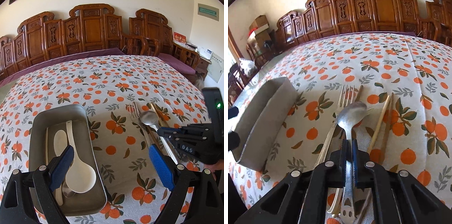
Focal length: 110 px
What distance separates the point at (331, 25) from the metal spoon located at (351, 113)?
Answer: 133.0 cm
Let me know the depth of the orange-print tablecloth located at (412, 71).
Answer: 19.0 cm
How far off is the metal spoon located at (351, 113) from whoever took this picture?
Answer: 14.8 cm
how much further is the point at (331, 25) than the grey metal tray located at (267, 117) from the cam
Answer: 82.0 cm
Which is the more faraway one, the point at (280, 68) or the point at (316, 93)?
Answer: the point at (280, 68)
If you stretched a string from the grey metal tray located at (267, 117) straight to the orange-print tablecloth located at (412, 71), how long would it be?
Answer: 30.7 cm
